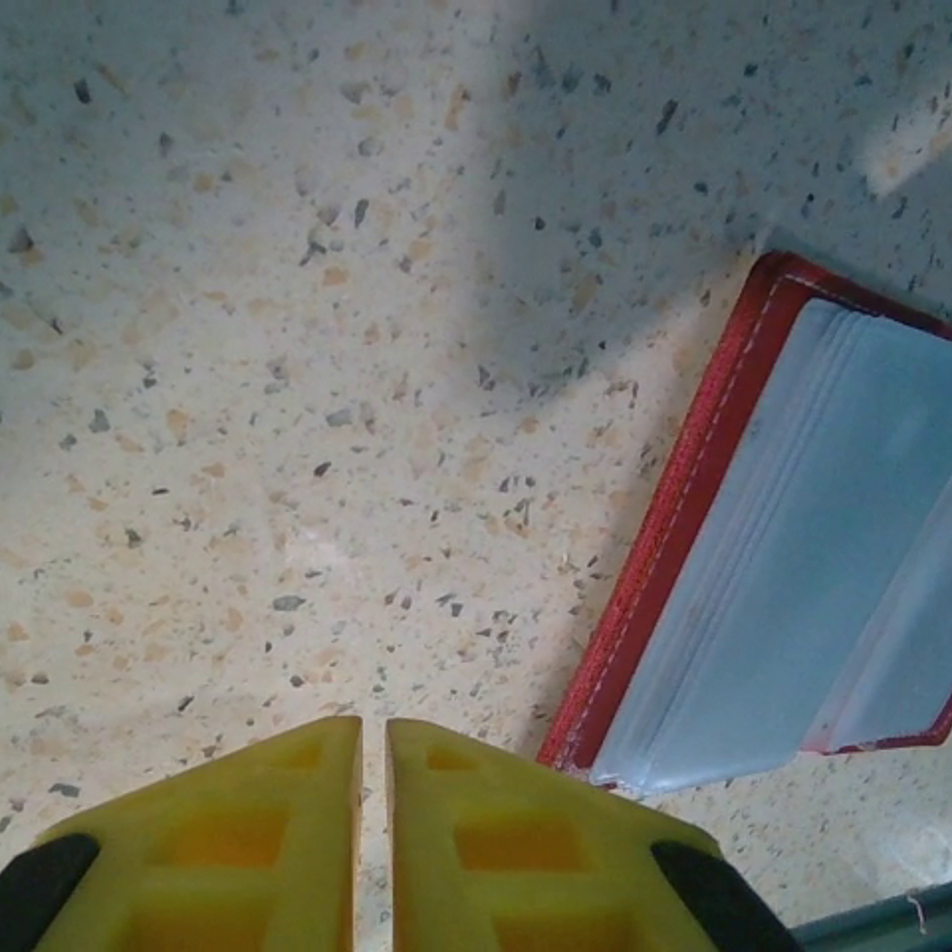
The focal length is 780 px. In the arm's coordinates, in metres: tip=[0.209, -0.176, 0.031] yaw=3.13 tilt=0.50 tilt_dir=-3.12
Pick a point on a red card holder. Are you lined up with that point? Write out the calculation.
Red card holder: at (784, 282)
Going straight down, the gripper lands at: (299, 652)
Gap right in the picture ≈ 0.076 m
Gap up in the picture ≈ 0.047 m
Picture right, in the arm's axes = (cos(yaw), sin(yaw)) = (cos(3.13), sin(3.13)) = (-1.000, 0.012)
Picture up, in the arm's axes = (-sin(yaw), cos(yaw)) = (-0.012, -1.000)
Move = gap right · picture right + gap up · picture up = 0.076 · (-1.000, 0.012) + 0.047 · (-0.012, -1.000) = (-0.077, -0.046) m
Goal = tip + move = (0.209, -0.176) + (-0.077, -0.046) = (0.132, -0.222) m
Length of the move = √((-0.077)² + (-0.046)²) = 0.090 m
Lined up (within 0.02 m)? 0.090 ≥ 0.02, so no
